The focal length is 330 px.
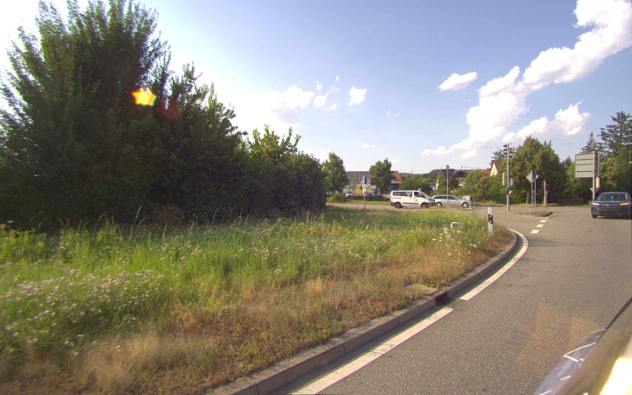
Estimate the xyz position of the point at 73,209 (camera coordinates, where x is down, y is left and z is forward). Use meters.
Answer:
(0.49, 7.82, 10.73)

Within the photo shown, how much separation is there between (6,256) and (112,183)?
641 centimetres

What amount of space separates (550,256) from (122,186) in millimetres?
13006

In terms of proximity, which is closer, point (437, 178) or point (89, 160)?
point (89, 160)

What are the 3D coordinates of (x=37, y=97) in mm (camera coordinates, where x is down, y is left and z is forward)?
(-2969, 8792, 10464)

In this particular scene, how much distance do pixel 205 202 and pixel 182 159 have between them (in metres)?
2.43

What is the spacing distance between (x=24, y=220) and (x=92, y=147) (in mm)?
2839

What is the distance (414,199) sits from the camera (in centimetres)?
3604

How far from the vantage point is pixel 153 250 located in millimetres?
5937

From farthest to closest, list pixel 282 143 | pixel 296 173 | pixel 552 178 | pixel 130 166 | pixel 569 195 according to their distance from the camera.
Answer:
1. pixel 569 195
2. pixel 552 178
3. pixel 282 143
4. pixel 296 173
5. pixel 130 166

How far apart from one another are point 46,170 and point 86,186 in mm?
1158

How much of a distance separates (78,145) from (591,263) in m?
13.6

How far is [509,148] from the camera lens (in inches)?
1267

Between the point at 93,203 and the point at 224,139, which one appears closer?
the point at 93,203

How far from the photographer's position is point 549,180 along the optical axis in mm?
46808

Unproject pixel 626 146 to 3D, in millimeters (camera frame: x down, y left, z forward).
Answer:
(-8224, -57196, 59352)

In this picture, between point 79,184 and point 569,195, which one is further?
point 569,195

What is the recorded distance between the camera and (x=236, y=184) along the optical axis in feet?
48.1

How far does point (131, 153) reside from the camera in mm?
11443

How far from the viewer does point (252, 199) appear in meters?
16.3

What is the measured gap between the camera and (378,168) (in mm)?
65414

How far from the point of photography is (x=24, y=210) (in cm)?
984

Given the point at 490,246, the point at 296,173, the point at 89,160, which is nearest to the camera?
the point at 490,246
